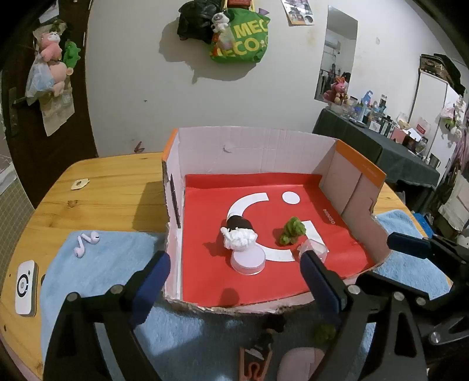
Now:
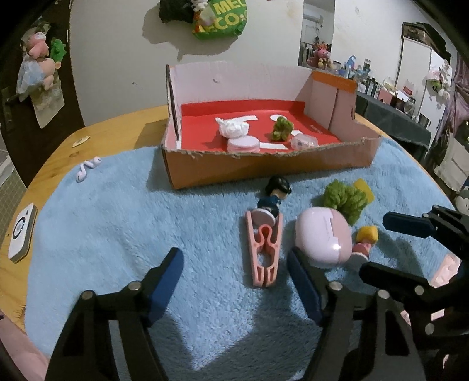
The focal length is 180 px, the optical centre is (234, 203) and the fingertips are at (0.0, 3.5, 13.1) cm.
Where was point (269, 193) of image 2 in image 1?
[264, 330]
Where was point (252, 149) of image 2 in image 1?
[257, 270]
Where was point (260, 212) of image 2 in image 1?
[251, 355]
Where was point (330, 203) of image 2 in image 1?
[318, 339]
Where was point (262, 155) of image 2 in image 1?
[262, 314]
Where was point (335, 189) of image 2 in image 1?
[327, 329]
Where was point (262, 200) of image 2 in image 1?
[256, 342]
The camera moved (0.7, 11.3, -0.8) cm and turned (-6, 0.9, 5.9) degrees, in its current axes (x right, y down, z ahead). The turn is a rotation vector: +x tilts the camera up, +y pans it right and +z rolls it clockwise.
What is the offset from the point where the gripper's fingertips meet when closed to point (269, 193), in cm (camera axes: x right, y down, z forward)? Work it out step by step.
Same point in image 1: (264, 330)
Lens distortion: too large to triangulate
Depth by eye: about 16.3 cm
Right of the camera = (x - centre x) * depth / focal length = (269 - 234) * 16.3 / 180 = 3.2 cm
Down from the camera = (y - centre y) * depth / focal length = (193 - 203) * 16.3 / 180 = -0.9 cm
Offset = (right, down, depth) - fingertips = (3.2, -0.9, 16.3) - (0.0, 3.5, 13.1) = (3.2, -4.4, 3.2) cm
Between the fingers? no
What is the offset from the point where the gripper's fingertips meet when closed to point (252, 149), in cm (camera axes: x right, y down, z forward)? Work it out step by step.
Same point in image 1: (257, 270)
Lens distortion: small
Corrected for the turn = (257, 270) rotated by (6, -0.9, -5.9) degrees = (259, 247)
Shift in y = 247 - 149 = 98 px
Pixels from centre = 247 - 203 = 44 px
Depth = (focal length * move down - pixels from centre * move ahead) / shift = (180 * 11.3 - 44 * (-0.8)) / 98 = (2034 - (-35.2)) / 98 = 2069.2 / 98 = 21.1 cm
Right of the camera: about 2.2 cm
Down from the camera: about -6.6 cm
Offset = (right, down, depth) - fingertips = (2.2, -6.6, 21.1) - (0.0, 3.5, 13.1) = (2.2, -10.1, 8.0) cm
Between the fingers? no
